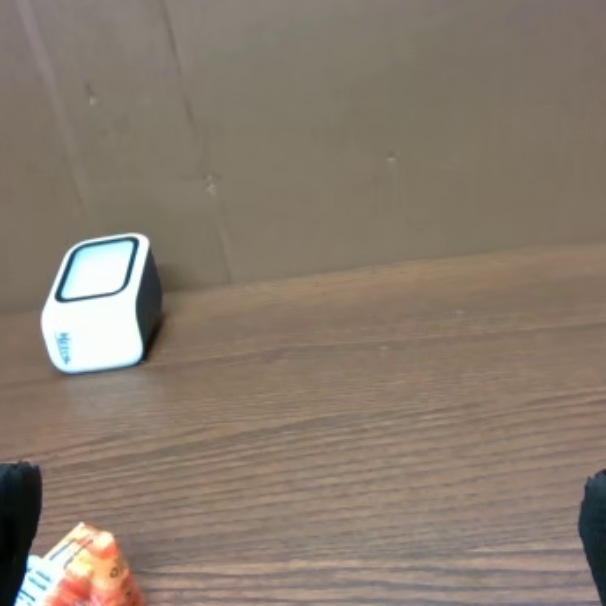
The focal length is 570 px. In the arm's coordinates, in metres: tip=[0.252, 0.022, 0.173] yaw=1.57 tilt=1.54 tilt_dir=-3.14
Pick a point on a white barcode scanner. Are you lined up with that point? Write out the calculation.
White barcode scanner: pixel (101, 314)
Going straight down, the gripper lands: below the picture
Offset right in the picture: about -0.212 m
Offset up in the picture: about 0.371 m
Picture right, in the arm's axes = (cos(yaw), sin(yaw)) = (cos(1.57), sin(1.57)) = (0.001, 1.000)
Picture up, in the arm's axes = (-sin(yaw), cos(yaw)) = (-1.000, 0.001)
Move = offset right * picture right + offset up * picture up = -0.212 * (0.001, 1.000) + 0.371 * (-1.000, 0.001) = (-0.371, -0.212) m
Target = tip + move = (0.252, 0.022) + (-0.371, -0.212) = (-0.119, -0.190) m
Distance to move = sqrt((-0.371)^2 + (-0.212)^2) = 0.427 m
Lined up (within 0.02 m)? 0.427 >= 0.02, so no
